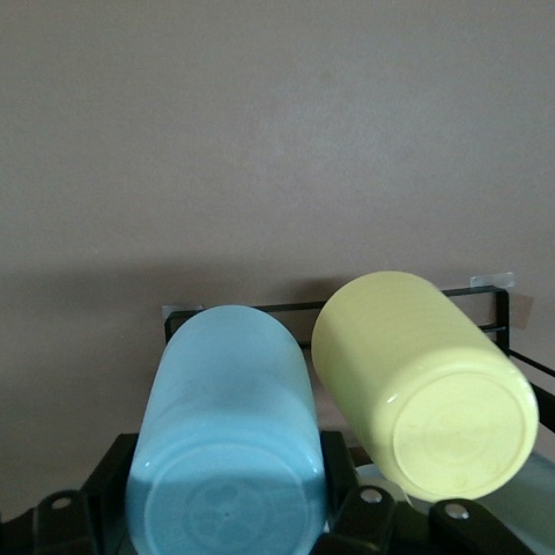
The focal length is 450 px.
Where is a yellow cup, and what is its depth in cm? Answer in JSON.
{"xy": [423, 383], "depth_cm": 14.0}
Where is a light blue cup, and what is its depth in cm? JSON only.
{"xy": [227, 435], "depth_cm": 12.0}
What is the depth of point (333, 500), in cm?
12.6
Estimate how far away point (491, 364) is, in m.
0.14
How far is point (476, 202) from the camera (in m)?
0.30
